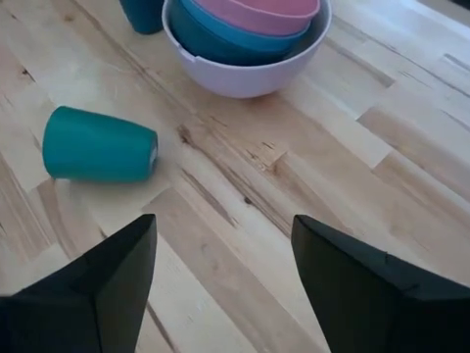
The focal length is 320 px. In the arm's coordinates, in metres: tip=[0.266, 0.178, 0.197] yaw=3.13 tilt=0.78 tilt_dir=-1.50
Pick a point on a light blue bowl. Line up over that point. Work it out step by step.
Light blue bowl: at (258, 42)
Spot straight below the gripper: (226, 288)
Offset right in the picture ≈ 0.038 m
Offset up in the picture ≈ 0.214 m
Picture right, in the arm's axes = (cos(yaw), sin(yaw)) = (cos(3.13), sin(3.13)) = (-1.000, 0.012)
Picture up, in the arm's axes = (-sin(yaw), cos(yaw)) = (-0.012, -1.000)
Move = offset right × picture right + offset up × picture up = 0.038 × (-1.000, 0.012) + 0.214 × (-0.012, -1.000) = (-0.041, -0.214) m
Target = tip + move = (0.266, 0.178) + (-0.041, -0.214) = (0.225, -0.036) m
Length of the move = √((-0.041)² + (-0.214)²) = 0.218 m
Lined up before the move (within 0.02 m)? 0.218 ≥ 0.02, so no
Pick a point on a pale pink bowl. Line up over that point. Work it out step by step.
Pale pink bowl: at (234, 81)
Spot straight below the gripper: (226, 288)
Offset right in the picture ≈ 0.014 m
Offset up in the picture ≈ 0.196 m
Picture right, in the arm's axes = (cos(yaw), sin(yaw)) = (cos(3.13), sin(3.13)) = (-1.000, 0.012)
Picture up, in the arm's axes = (-sin(yaw), cos(yaw)) = (-0.012, -1.000)
Move = offset right × picture right + offset up × picture up = 0.014 × (-1.000, 0.012) + 0.196 × (-0.012, -1.000) = (-0.016, -0.196) m
Target = tip + move = (0.266, 0.178) + (-0.016, -0.196) = (0.250, -0.018) m
Length of the move = √((-0.016)² + (-0.196)²) = 0.197 m
Lined up before the move (within 0.02 m)? 0.197 ≥ 0.02, so no
